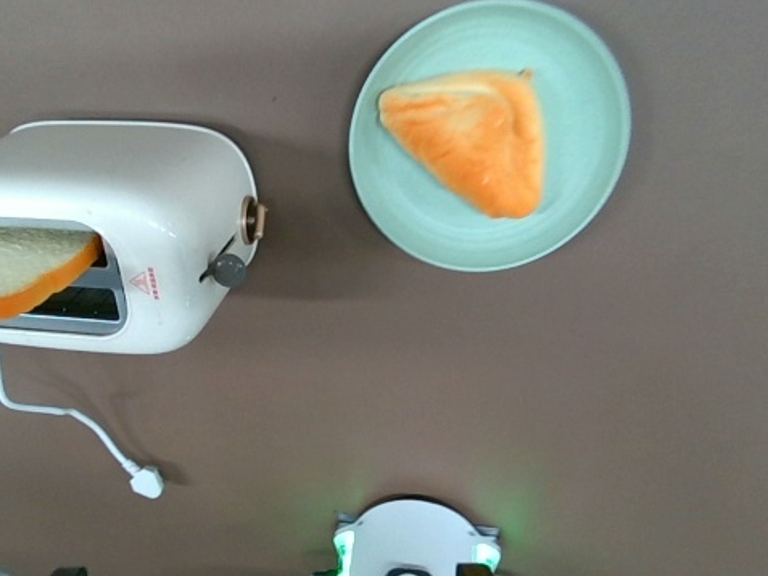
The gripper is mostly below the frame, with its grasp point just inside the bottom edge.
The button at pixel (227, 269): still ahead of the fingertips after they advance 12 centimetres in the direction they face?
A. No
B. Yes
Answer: B
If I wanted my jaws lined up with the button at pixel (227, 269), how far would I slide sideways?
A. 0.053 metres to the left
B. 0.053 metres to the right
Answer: A
